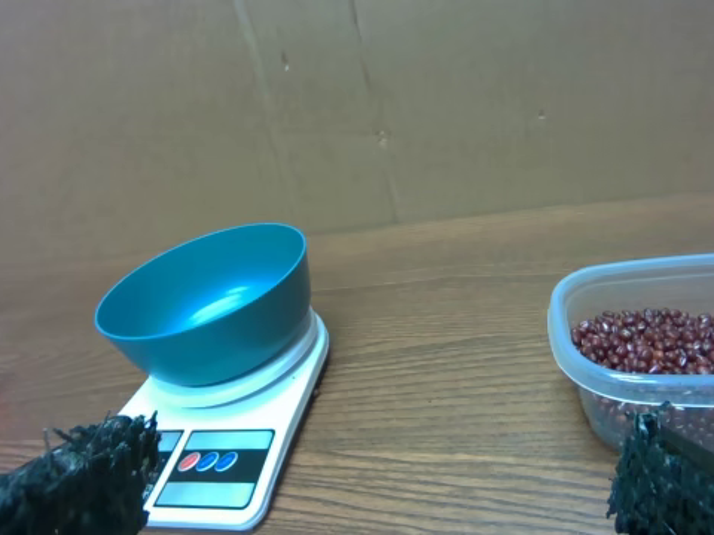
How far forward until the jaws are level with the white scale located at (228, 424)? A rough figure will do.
19 centimetres
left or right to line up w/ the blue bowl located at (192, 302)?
left
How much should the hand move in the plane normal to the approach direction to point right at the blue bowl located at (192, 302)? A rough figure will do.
left: 18 centimetres; down: 14 centimetres
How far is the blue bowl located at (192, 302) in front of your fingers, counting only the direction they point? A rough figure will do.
31 centimetres
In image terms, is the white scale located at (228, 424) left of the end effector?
yes
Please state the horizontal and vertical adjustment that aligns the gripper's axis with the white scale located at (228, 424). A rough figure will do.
left: 12 centimetres; down: 17 centimetres
